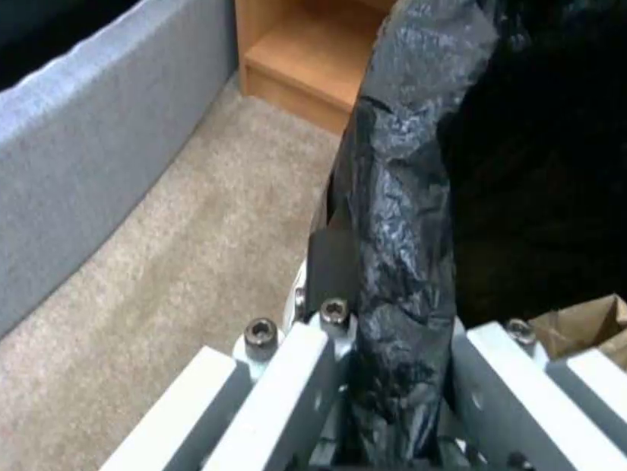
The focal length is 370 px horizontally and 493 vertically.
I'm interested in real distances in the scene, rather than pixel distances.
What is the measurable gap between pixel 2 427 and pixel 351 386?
19.05 inches

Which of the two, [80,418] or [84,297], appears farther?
[84,297]

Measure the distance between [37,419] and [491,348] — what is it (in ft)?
1.628

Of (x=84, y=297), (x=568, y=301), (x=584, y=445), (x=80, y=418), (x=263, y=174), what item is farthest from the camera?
(x=263, y=174)

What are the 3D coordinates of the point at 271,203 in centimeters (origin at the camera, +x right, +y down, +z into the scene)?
(-6.6, -3.9, 59.9)

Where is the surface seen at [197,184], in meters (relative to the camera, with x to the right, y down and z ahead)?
(-0.188, -0.063, 0.609)

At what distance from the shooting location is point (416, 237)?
9.4cm

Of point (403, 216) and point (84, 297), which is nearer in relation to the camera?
point (403, 216)

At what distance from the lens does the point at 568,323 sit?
0.204m

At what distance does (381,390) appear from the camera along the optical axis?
0.299 feet

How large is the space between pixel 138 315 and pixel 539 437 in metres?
0.501

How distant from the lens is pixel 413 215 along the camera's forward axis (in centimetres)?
9.5

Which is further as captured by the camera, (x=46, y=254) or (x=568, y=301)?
(x=46, y=254)

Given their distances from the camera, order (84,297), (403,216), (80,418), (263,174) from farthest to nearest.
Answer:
(263,174)
(84,297)
(80,418)
(403,216)

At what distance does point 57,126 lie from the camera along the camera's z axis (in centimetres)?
43.2

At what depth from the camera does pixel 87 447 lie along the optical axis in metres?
0.407

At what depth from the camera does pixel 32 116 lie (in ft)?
1.340

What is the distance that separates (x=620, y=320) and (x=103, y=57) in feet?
1.795

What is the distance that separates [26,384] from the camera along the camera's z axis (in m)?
0.437

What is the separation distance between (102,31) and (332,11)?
47.9 cm

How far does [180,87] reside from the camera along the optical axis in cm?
60.2

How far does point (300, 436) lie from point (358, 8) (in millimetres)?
844

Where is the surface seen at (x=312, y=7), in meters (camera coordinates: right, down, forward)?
(0.000, -0.375, 0.800)
